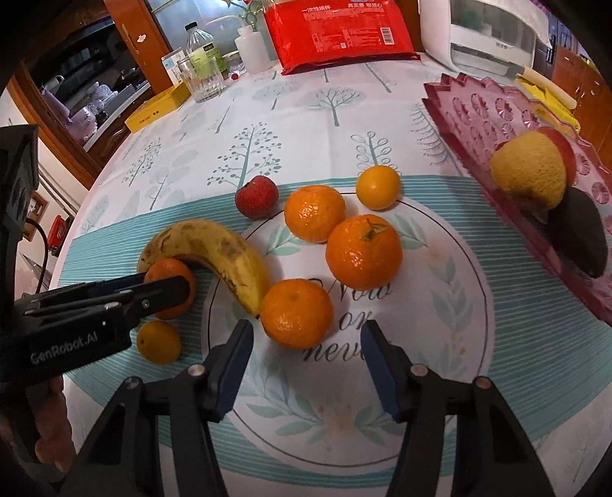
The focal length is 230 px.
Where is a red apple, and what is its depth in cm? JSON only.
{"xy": [256, 200], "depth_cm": 16.2}
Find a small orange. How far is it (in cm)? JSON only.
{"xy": [296, 316], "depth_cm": 11.3}
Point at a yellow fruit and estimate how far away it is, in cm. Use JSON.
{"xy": [158, 342], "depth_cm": 12.4}
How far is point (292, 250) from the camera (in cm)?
16.7
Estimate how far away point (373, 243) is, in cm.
11.7
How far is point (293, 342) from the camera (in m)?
0.115
